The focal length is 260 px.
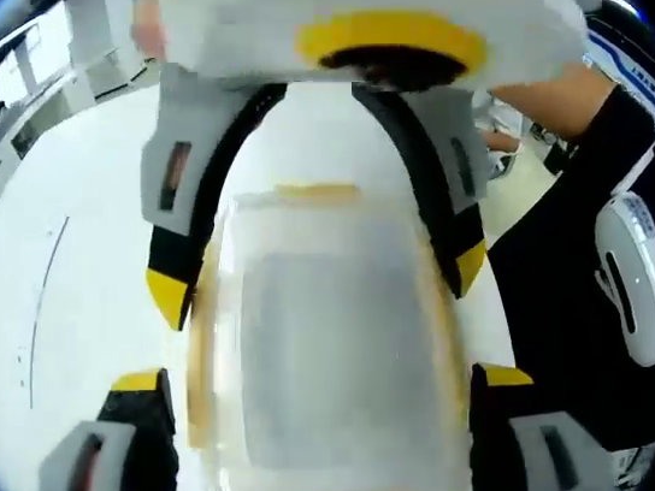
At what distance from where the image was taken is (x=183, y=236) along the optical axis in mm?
91

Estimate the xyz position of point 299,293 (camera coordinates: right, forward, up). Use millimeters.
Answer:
(-24, 216, -41)

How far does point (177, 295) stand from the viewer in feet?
0.34

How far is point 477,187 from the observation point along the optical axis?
0.10 m

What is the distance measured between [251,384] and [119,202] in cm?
28.4

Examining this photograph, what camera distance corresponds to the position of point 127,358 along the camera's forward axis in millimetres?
162

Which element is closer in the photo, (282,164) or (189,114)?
(189,114)

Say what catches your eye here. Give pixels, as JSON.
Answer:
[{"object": "white table", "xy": [59, 315]}]

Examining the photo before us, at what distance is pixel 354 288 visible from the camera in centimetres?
22.3

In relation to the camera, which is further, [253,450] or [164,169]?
[253,450]

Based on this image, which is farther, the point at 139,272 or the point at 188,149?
the point at 139,272

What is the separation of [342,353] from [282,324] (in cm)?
5.5

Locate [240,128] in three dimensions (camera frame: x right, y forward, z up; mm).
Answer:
(-31, 80, 42)

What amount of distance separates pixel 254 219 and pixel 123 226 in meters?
0.17

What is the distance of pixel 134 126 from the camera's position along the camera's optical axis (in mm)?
345

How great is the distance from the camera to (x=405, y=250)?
0.25 meters

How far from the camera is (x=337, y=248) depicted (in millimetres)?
243

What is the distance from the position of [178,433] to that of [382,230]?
274 millimetres
